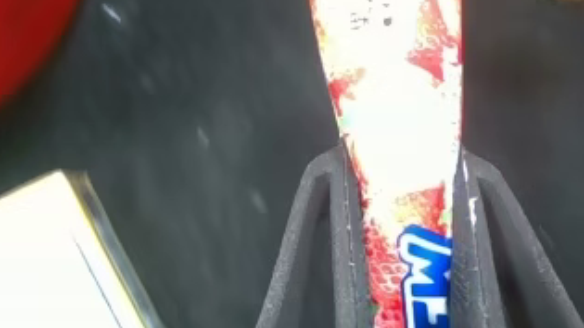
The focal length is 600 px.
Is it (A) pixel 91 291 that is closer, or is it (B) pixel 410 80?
(B) pixel 410 80

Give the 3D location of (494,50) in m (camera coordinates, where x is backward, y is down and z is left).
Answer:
(-0.174, -0.033, -0.060)

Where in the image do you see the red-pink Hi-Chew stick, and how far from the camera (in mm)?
(386, 134), 103 mm

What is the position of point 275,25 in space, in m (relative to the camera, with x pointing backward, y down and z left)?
(-0.174, -0.039, 0.004)

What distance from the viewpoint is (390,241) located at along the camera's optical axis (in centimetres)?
10.4

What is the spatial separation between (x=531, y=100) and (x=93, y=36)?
4.94 inches

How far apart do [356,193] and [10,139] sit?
4.31 inches

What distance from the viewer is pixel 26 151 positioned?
0.559ft

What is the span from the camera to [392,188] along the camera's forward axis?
104 millimetres

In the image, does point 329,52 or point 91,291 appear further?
point 91,291

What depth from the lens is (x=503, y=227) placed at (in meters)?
0.098

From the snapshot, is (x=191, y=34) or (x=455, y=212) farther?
(x=191, y=34)

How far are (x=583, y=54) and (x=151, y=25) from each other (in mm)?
126

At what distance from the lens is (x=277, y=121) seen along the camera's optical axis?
172 mm

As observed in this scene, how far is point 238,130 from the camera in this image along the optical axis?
0.563 feet

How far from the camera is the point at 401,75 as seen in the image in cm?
10.2

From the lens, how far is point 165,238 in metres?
0.169

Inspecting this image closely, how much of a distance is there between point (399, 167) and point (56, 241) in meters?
0.092
